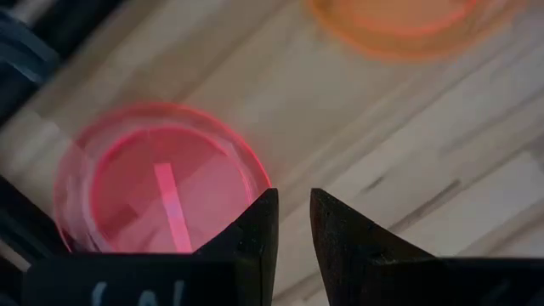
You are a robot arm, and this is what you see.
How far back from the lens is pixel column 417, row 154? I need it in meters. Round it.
0.19

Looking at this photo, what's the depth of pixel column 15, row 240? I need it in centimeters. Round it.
19

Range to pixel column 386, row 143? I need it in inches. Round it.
8

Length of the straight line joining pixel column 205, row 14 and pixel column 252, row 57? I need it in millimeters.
39

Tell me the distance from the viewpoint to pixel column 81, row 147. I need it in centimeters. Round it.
19

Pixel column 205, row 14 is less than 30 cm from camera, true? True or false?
True.

